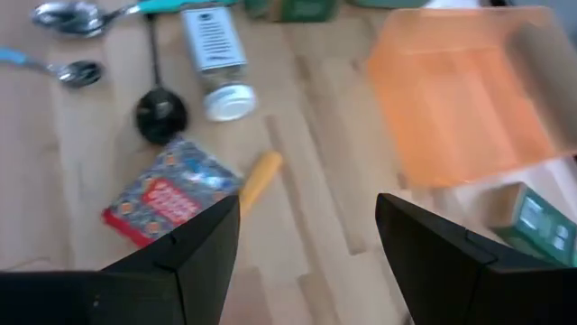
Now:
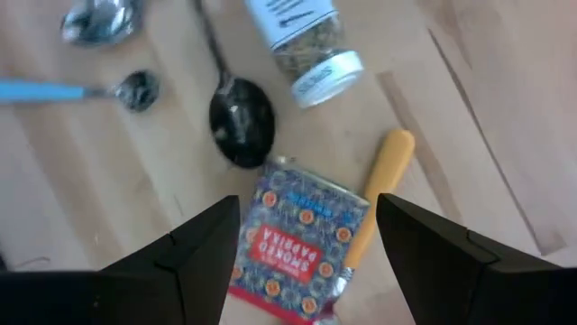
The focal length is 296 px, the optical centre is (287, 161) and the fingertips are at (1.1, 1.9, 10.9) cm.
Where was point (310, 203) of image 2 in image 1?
[201, 169]
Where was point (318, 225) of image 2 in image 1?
[203, 186]
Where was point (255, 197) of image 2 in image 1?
[158, 156]
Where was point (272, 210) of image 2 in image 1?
[170, 169]
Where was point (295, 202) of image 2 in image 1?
[190, 166]
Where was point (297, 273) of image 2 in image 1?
[176, 220]
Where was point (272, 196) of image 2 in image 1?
[172, 159]
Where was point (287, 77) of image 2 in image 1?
[203, 92]
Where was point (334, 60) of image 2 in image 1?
[237, 87]
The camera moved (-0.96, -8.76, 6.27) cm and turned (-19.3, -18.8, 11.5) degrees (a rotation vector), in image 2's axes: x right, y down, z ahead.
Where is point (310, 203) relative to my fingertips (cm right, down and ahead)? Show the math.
In image 1: (201, 169)
Lens distortion: small
Corrected for the turn = (201, 169) rotated by (19.3, 18.8, -11.5) degrees = (292, 75)
Parallax in y = 75 - 203 = -128 px
Pixels from centre = 75 - 161 = -86 px
Depth = (focal length * move down - pixels from centre * move ahead) / parallax = (296 * (-8.76) - (-86) * 6.27) / (-128) = (-2592.96 - (-539.22)) / (-128) = -2053.74 / (-128) = 16.0 cm
Right of the camera = (x - centre x) * depth / focal length = (310 - 287) * 16.0 / 296 = 1.2 cm
Down from the camera = (y - centre y) * depth / focal length = (203 - 161) * 16.0 / 296 = 2.3 cm
From the fingertips = (right, down, depth) - fingertips = (1.2, 2.3, 16.0) - (1.1, 1.9, 10.9) = (0.1, 0.4, 5.1) cm
Between the fingers? no
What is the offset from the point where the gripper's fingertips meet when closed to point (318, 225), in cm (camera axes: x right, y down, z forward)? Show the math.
In image 1: (203, 186)
Lens distortion: small
Corrected for the turn = (203, 186) rotated by (19.3, 18.8, -11.5) degrees = (298, 92)
Parallax in y = 92 - 225 = -133 px
Pixels from centre = 92 - 161 = -69 px
Depth = (focal length * move down - pixels from centre * move ahead) / parallax = (296 * (-8.76) - (-69) * 6.27) / (-133) = (-2592.96 - (-432.63)) / (-133) = -2160.33 / (-133) = 16.2 cm
Right of the camera = (x - centre x) * depth / focal length = (318 - 287) * 16.2 / 296 = 1.7 cm
Down from the camera = (y - centre y) * depth / focal length = (225 - 161) * 16.2 / 296 = 3.5 cm
From the fingertips = (right, down, depth) - fingertips = (1.7, 3.5, 16.2) - (1.1, 1.9, 10.9) = (0.6, 1.6, 5.3) cm
Between the fingers? no
